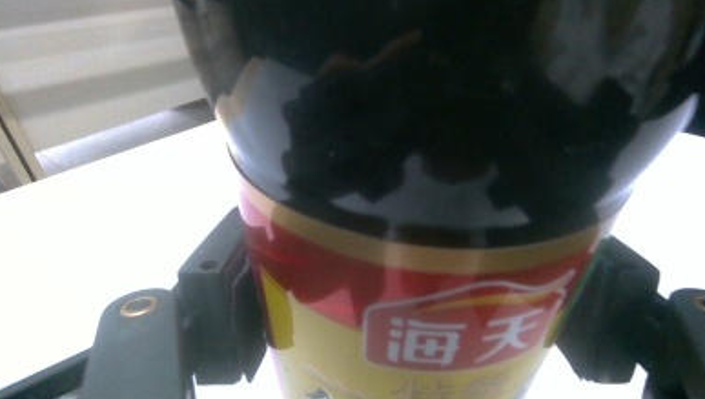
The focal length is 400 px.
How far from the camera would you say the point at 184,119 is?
1.56m

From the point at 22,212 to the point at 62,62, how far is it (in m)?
1.10

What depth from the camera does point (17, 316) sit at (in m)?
0.19

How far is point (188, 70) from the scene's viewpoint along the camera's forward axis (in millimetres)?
1428

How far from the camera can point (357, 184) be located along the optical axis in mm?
40

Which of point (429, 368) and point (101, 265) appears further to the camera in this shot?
point (101, 265)

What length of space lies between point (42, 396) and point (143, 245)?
18.5cm

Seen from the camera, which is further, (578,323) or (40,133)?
(40,133)

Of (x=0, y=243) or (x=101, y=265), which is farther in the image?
(x=0, y=243)

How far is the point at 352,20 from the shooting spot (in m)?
0.03

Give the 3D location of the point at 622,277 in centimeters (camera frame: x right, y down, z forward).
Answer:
(4.7, 1.4, 6.8)

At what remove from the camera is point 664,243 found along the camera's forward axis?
0.777 feet

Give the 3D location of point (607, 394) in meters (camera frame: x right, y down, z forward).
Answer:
(0.107, 0.082, 0.161)

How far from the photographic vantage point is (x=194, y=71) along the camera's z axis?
144.7 cm

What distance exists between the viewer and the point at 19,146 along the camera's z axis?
3.702ft

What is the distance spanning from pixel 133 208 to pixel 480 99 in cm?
27.3

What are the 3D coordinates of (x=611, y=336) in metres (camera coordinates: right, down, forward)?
(0.048, 0.026, 0.072)

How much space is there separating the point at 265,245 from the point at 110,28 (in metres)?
1.43

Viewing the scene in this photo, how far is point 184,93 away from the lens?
1456 mm

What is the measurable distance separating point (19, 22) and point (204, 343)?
53.26 inches

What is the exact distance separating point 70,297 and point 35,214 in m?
0.13

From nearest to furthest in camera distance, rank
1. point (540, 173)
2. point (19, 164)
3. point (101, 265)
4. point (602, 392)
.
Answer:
1. point (540, 173)
2. point (602, 392)
3. point (101, 265)
4. point (19, 164)

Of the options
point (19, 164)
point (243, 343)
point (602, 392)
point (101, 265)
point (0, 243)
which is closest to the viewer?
point (243, 343)
